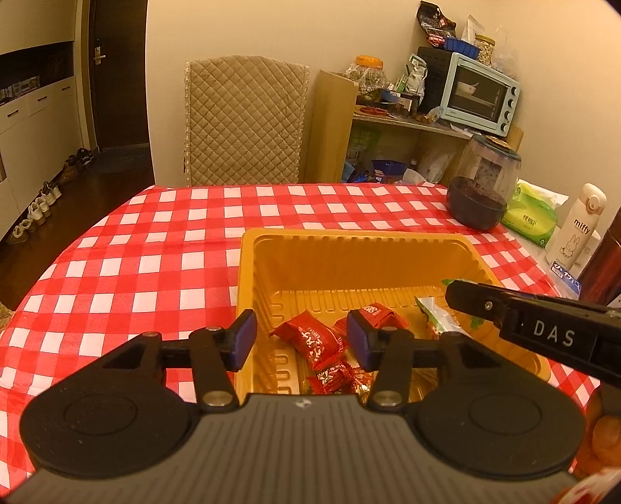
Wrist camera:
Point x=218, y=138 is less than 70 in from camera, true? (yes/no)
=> Yes.
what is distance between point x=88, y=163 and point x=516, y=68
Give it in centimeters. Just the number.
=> 325.1
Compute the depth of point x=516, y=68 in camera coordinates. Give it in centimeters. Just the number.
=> 89.7
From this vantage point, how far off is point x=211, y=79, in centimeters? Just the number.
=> 82.4
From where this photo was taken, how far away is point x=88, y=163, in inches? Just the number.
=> 82.1
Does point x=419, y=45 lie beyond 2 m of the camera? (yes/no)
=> No.
